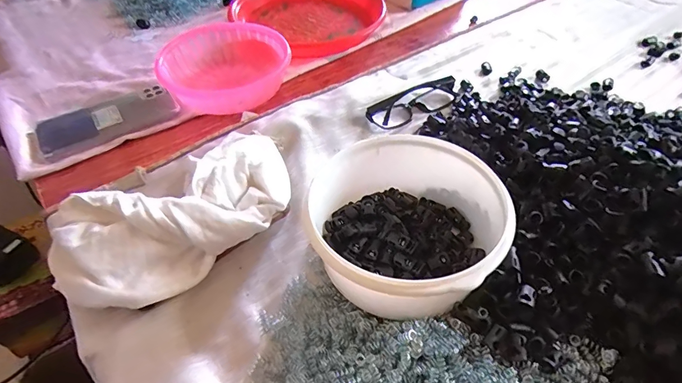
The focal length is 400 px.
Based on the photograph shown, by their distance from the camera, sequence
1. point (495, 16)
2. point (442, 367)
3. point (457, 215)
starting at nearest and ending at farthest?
point (442, 367) < point (457, 215) < point (495, 16)

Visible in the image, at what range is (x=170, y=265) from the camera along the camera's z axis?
351 mm

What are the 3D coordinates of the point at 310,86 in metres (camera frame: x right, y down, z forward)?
(-0.045, -0.155, 0.584)

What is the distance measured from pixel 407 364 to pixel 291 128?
309mm

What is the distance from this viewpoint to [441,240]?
0.361 metres

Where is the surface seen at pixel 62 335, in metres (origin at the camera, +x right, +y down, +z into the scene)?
(-0.496, 0.256, 0.716)

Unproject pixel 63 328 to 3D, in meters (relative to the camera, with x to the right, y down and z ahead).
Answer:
(-0.493, 0.244, 0.714)

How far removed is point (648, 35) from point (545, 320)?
60.3 centimetres

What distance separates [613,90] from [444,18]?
12.41 inches

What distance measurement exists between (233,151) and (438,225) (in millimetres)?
211

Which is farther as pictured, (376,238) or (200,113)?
(200,113)

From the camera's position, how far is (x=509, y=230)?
0.947ft

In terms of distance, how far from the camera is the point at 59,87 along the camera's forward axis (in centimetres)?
59.5

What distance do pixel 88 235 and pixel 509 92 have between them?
1.680 feet

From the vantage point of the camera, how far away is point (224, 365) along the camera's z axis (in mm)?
317

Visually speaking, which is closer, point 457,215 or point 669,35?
point 457,215

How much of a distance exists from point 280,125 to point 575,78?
428 millimetres

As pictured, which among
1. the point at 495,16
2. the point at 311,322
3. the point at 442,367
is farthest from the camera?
the point at 495,16

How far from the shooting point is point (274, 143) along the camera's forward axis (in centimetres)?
45.7

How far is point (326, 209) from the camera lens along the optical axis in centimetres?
37.3

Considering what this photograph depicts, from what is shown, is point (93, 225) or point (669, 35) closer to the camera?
point (93, 225)

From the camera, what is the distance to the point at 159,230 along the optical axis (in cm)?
33.7

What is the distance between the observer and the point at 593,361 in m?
0.282
